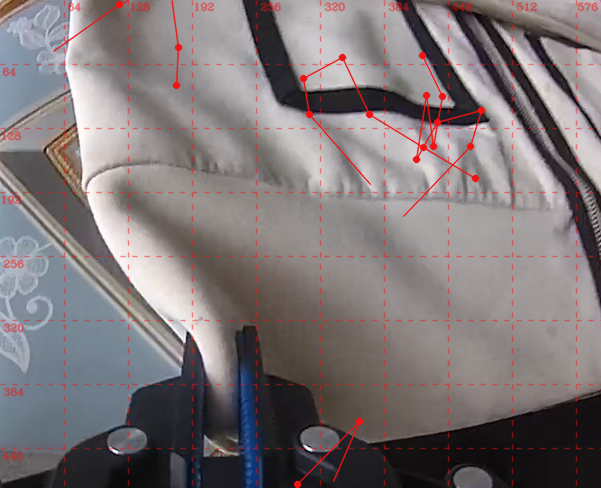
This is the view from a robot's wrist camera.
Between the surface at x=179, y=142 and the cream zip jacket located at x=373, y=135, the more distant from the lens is the cream zip jacket located at x=373, y=135.
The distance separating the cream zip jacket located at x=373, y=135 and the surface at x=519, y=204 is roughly 7.4 cm.
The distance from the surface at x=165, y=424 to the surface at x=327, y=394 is 6.7 cm.
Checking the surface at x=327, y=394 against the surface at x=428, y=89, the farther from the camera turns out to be the surface at x=428, y=89.
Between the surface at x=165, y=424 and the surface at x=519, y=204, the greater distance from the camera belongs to the surface at x=519, y=204.
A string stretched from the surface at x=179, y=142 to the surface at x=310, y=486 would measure 12.5 cm.
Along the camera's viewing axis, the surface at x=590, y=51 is 34.8 cm out.
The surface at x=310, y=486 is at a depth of 7.3 cm.
